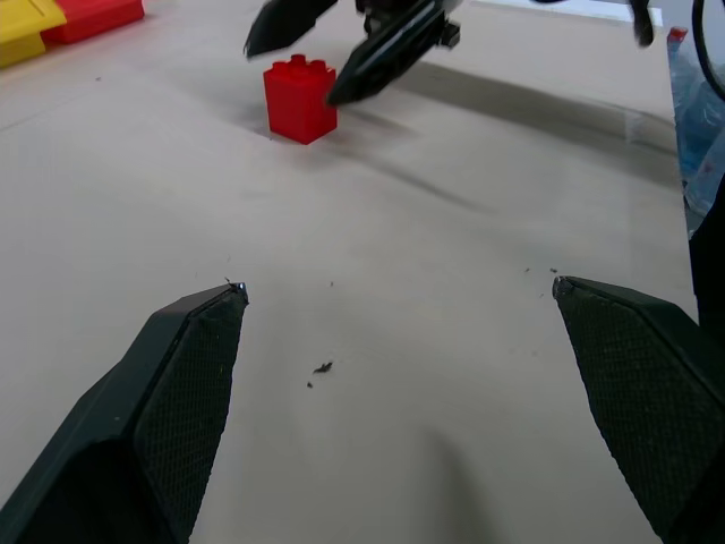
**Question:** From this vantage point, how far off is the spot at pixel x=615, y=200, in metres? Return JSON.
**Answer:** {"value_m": 0.228}

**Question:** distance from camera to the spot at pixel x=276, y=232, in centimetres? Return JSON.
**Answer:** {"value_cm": 20.0}

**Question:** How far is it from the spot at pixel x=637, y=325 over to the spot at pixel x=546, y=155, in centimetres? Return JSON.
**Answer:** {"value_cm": 20.8}

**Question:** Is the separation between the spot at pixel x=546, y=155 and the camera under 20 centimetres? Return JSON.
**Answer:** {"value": false}

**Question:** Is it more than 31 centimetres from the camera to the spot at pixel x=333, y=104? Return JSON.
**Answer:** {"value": false}

